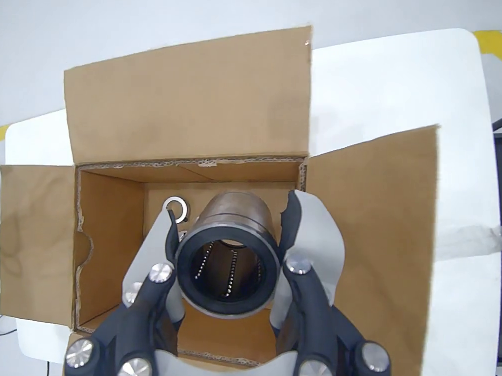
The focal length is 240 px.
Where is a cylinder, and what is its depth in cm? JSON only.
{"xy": [215, 260], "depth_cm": 12.6}
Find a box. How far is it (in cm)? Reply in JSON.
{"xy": [195, 121], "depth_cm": 25.6}
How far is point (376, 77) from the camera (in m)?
0.364
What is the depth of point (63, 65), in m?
1.312
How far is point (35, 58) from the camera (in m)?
1.377
